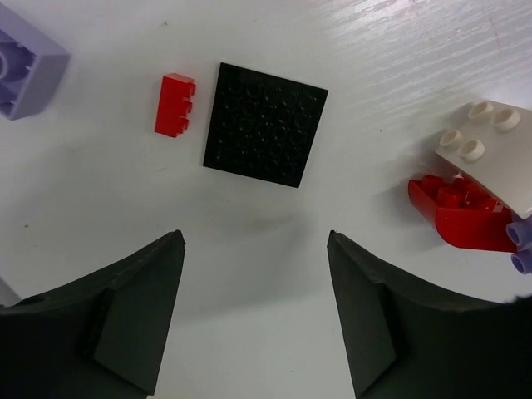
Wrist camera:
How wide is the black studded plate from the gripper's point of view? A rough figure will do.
5 cm
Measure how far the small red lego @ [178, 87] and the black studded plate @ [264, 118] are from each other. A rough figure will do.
4 cm
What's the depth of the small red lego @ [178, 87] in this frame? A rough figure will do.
13 cm
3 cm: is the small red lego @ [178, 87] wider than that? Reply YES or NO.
NO
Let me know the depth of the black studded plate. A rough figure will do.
15 cm
